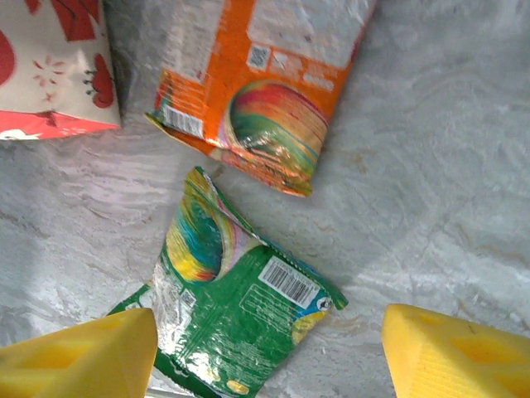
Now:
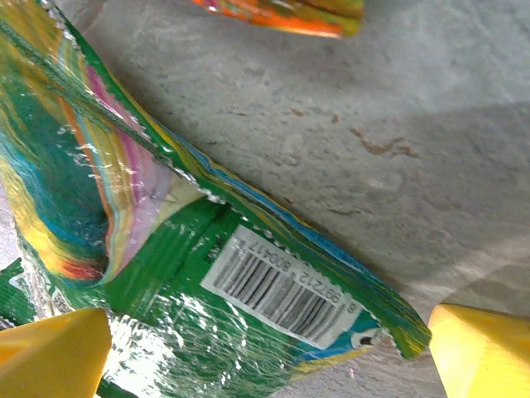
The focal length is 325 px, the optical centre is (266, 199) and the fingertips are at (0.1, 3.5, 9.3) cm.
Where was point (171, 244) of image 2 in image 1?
[247, 262]
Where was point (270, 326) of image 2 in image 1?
[284, 296]
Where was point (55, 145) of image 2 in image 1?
[207, 224]
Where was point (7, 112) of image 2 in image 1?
[189, 212]
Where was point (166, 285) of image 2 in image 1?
[243, 280]
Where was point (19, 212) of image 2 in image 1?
[175, 253]
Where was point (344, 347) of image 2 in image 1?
[314, 308]
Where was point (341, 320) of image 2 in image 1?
[312, 293]
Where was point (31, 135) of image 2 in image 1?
[198, 221]
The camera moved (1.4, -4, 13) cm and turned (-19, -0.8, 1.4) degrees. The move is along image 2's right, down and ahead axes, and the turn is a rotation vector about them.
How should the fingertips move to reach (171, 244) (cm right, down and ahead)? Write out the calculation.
Match in image 1: (247, 262)
Lens distortion: small
Corrected for the turn = (247, 262) rotated by (19, 0.8, -1.4) degrees = (252, 154)
Disparity in y = 154 − 244 = -90 px
Pixels from centre = 154 − 199 = -45 px
Depth = (focal length × move down − pixels from centre × move ahead) ÷ disparity = (325 × (-4) − (-45) × 13) ÷ (-90) = (-1300 − (-585)) ÷ (-90) = -715 ÷ (-90) = 7.9 cm
Right of the camera = (x − centre x) × depth ÷ focal length = (171 − 266) × 7.9 ÷ 325 = -2.3 cm
Down from the camera = (y − centre y) × depth ÷ focal length = (244 − 199) × 7.9 ÷ 325 = 1.1 cm
From the fingertips = (right, down, depth) − fingertips = (-2.3, 1.1, 7.9) − (0.1, 3.5, 9.3) = (-2.4, -2.4, -1.4) cm
Between the fingers? no
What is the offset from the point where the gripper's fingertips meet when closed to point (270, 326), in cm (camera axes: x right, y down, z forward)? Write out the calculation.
Match in image 1: (284, 296)
Lens distortion: small
Corrected for the turn = (284, 296) rotated by (19, 0.8, -1.4) degrees = (289, 185)
Disparity in y = 185 − 326 = -141 px
Pixels from centre = 185 − 199 = -14 px
Depth = (focal length × move down − pixels from centre × move ahead) ÷ disparity = (325 × (-4) − (-14) × 13) ÷ (-141) = (-1300 − (-182)) ÷ (-141) = -1118 ÷ (-141) = 7.9 cm
Right of the camera = (x − centre x) × depth ÷ focal length = (270 − 266) × 7.9 ÷ 325 = 0.1 cm
Down from the camera = (y − centre y) × depth ÷ focal length = (326 − 199) × 7.9 ÷ 325 = 3.1 cm
From the fingertips = (right, down, depth) − fingertips = (0.1, 3.1, 7.9) − (0.1, 3.5, 9.3) = (0.0, -0.4, -1.4) cm
Between the fingers? yes
